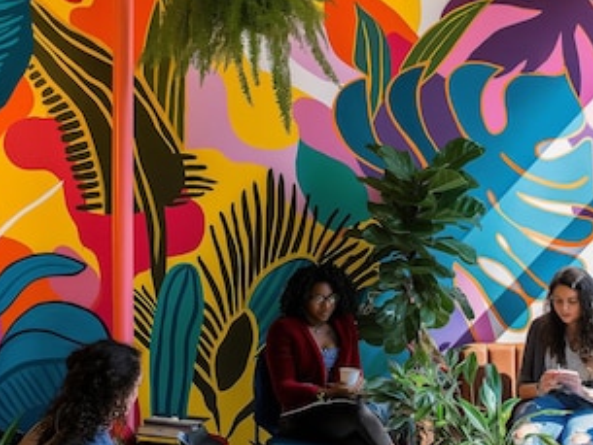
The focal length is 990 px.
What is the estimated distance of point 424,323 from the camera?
4.74 m

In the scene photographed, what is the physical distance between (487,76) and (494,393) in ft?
7.74

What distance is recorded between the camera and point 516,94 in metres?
5.18

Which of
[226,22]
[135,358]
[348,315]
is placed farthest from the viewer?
[348,315]

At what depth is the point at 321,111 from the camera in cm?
516

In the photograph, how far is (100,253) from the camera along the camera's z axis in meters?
5.13

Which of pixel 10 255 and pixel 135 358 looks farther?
pixel 10 255

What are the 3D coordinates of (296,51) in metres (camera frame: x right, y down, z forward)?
(0.00, -0.88, 5.13)

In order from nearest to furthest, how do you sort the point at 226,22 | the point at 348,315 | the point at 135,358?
1. the point at 135,358
2. the point at 226,22
3. the point at 348,315

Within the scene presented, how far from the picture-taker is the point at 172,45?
4.09m

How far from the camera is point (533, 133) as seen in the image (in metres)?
5.18

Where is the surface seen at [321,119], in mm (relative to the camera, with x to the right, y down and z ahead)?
(133, -533, 5158)

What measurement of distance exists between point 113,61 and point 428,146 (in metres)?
1.65

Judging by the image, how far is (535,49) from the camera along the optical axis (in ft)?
17.0

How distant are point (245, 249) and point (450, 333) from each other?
1.15 m

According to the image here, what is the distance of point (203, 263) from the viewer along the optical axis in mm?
5150

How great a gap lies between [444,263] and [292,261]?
0.79m

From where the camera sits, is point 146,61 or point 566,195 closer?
point 146,61

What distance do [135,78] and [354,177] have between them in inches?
48.1

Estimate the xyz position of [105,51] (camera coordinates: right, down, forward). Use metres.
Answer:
(-0.95, -0.86, 5.13)

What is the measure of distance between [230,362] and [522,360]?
1.49 meters

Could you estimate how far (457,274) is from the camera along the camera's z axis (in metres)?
5.19

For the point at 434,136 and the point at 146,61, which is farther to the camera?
the point at 434,136
